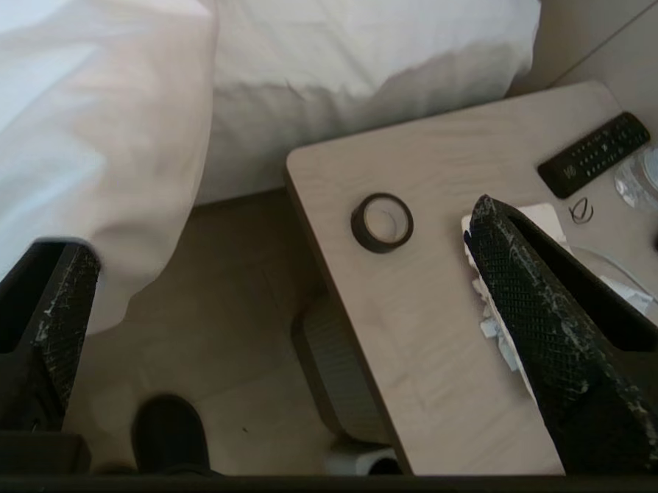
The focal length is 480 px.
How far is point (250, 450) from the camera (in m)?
0.86
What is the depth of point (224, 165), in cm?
52.2
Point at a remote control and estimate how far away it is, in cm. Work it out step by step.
Location: (593, 153)
Opposite edges: (583, 137), (605, 170)
Size in pixels = sqrt((605 - 583)^2 + (170 - 137)^2) = 40 px
Real size ≈ 4.5 cm
Depth = focal length * real size / size in pixels = 480 * 4.5 / 40 = 54.0 cm
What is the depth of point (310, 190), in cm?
45.6
